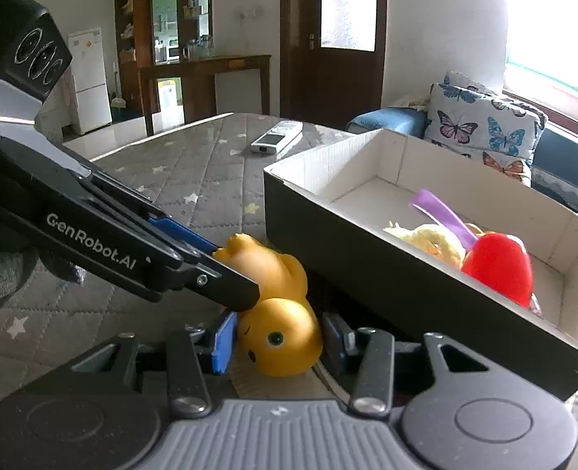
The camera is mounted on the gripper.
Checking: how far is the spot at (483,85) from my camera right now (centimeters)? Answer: The estimated depth of the spot at (483,85) from the camera is 125.6 cm.
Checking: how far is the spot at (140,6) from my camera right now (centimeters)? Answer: The estimated depth of the spot at (140,6) from the camera is 292.6 cm.
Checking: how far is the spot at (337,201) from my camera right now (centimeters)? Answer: The estimated depth of the spot at (337,201) from the camera is 33.4 cm.
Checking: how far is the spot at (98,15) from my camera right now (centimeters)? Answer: The estimated depth of the spot at (98,15) from the camera is 281.9 cm.
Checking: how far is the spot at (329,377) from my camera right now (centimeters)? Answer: The estimated depth of the spot at (329,377) from the camera is 17.2 cm.
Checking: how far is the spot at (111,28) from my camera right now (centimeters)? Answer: The estimated depth of the spot at (111,28) from the camera is 311.0 cm.
